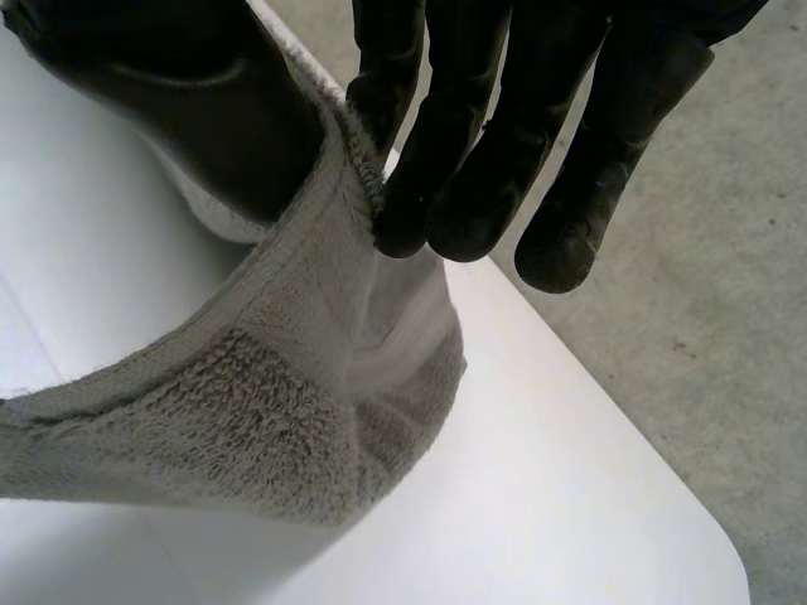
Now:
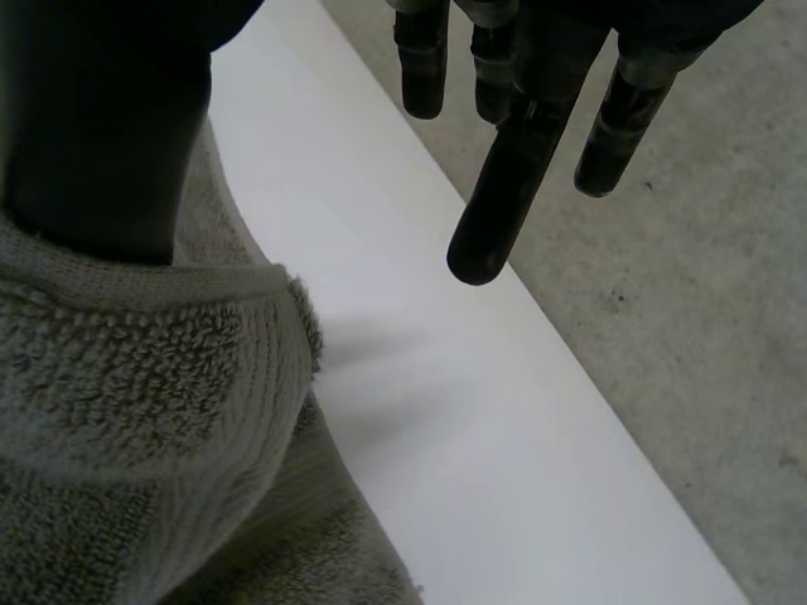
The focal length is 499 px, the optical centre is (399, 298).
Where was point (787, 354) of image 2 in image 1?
[672, 267]
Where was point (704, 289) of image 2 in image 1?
[610, 223]
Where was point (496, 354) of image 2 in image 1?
[455, 295]
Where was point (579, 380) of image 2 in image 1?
[522, 307]
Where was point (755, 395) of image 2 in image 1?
[653, 300]
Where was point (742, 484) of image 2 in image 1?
[648, 369]
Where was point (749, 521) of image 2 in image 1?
[655, 395]
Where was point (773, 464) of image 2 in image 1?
[668, 350]
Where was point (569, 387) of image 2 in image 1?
[514, 314]
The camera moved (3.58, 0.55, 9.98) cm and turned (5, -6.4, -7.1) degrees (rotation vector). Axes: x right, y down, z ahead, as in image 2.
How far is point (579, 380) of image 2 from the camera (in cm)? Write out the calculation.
In image 1: (522, 307)
Lens distortion: small
With the camera's turn undone = (522, 307) rotated by (-5, 6.4, 7.1) degrees = (579, 371)
Disparity in y = 371 − 380 = -9 px, too small to triangulate
Estimated depth ≈ 52.4 cm
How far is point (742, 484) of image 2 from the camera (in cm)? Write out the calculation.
In image 1: (648, 369)
Lens distortion: small
With the camera's turn undone = (648, 369) rotated by (-5, 6.4, 7.1) degrees = (713, 457)
Disparity in x = 713 − 742 = -29 px
Pixels from centre = 713 − 399 = 314 px
Depth = (focal length × move right − pixels from centre × move ahead) ÷ disparity = (499 × 3.58 − 314 × 9.98) ÷ (-29) = (1786.42 − 3133.72) ÷ (-29) = -1347.3 ÷ (-29) = 46.5 cm
